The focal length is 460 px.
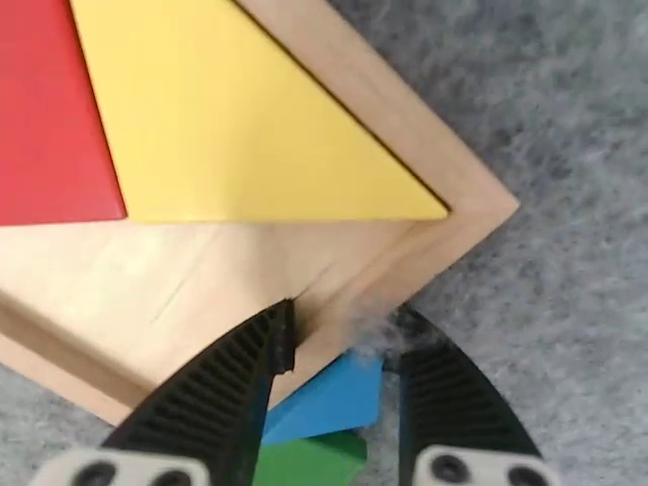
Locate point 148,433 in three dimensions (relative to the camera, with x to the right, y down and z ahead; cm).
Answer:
(-3.0, 3.4, 8.1)

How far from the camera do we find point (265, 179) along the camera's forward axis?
100 millimetres

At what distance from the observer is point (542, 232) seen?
108mm

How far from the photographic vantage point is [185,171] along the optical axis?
3.97 inches

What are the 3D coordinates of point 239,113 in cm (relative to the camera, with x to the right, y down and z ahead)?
(-1.6, -2.5, 9.4)

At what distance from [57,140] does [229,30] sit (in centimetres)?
4.5

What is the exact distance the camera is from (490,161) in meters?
0.101

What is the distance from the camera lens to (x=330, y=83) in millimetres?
91

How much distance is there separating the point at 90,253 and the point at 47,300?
0.022 metres

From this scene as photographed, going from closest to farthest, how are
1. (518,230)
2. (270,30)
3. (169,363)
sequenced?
(270,30)
(518,230)
(169,363)

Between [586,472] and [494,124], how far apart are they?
0.120 metres

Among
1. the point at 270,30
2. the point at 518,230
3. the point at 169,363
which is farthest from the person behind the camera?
the point at 169,363

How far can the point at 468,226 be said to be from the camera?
10.2 cm

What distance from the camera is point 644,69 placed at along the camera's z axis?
0.294 feet

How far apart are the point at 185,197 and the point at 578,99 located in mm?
85

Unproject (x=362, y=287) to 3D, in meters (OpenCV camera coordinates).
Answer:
(0.011, 0.012, 0.115)

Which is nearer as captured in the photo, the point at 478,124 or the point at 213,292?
the point at 478,124

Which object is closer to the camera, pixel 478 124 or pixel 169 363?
pixel 478 124

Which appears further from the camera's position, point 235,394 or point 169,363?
point 169,363

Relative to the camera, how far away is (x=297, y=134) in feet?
0.313

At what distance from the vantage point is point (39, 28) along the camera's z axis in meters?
0.088

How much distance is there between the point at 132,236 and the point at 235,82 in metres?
0.049

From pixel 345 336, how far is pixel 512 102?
67mm
